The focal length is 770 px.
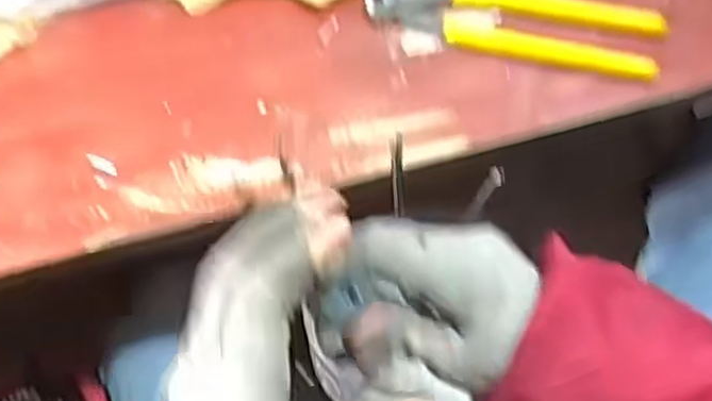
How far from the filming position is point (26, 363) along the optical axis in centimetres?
77.9

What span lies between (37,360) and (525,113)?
55.6 centimetres

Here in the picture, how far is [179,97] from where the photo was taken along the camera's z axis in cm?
53.3

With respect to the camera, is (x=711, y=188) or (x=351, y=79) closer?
(x=351, y=79)

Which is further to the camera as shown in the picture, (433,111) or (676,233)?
(676,233)

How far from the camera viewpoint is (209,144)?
51.9 centimetres

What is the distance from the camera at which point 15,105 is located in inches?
21.23

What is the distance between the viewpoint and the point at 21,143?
1.740 ft

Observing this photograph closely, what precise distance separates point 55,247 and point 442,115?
0.265 m

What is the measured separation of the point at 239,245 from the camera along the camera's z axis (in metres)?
0.285

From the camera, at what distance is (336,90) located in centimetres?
51.8

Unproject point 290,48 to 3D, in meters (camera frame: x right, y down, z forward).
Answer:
(-0.045, -0.104, 0.530)

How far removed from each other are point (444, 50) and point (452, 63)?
1.1cm

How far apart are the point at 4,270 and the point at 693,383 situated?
0.417m

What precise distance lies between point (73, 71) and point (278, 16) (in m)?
0.146

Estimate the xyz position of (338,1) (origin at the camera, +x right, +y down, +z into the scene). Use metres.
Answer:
(-0.011, -0.136, 0.525)

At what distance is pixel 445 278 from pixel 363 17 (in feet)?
0.844

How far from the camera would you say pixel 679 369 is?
1.035 feet

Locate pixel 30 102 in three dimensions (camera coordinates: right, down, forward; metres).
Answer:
(-0.221, -0.067, 0.539)

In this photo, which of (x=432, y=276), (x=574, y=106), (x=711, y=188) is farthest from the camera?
(x=711, y=188)

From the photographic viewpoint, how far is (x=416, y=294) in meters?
0.325

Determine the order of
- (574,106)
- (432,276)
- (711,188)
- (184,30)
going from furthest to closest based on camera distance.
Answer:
(711,188)
(184,30)
(574,106)
(432,276)

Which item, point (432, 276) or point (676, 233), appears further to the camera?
point (676, 233)
